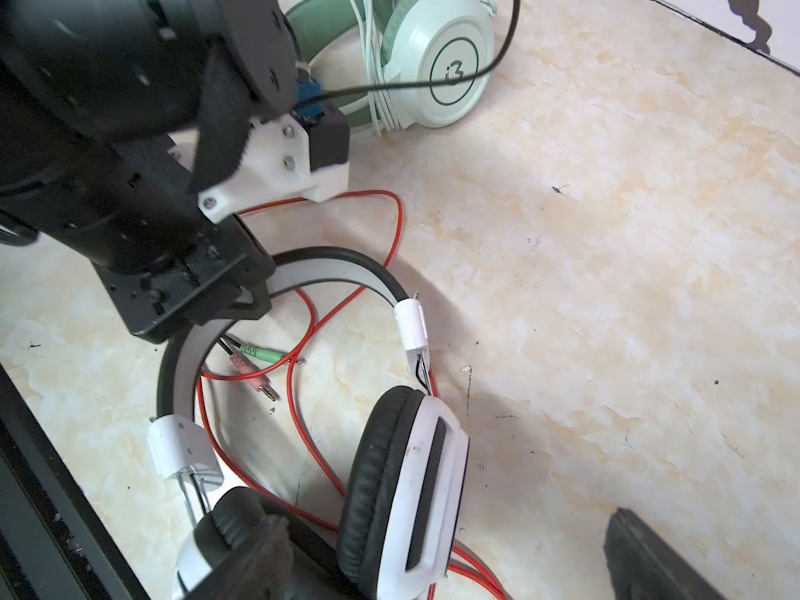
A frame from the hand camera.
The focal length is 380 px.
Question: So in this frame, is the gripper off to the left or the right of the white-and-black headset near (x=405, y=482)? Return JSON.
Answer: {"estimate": "right"}

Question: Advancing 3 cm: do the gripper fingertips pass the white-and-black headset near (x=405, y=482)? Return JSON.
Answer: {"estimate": false}

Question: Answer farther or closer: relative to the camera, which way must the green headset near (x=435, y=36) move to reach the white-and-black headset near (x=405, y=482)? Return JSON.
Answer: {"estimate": "closer"}

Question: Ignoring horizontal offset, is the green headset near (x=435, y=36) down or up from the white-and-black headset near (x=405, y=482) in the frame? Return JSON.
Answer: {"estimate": "up"}

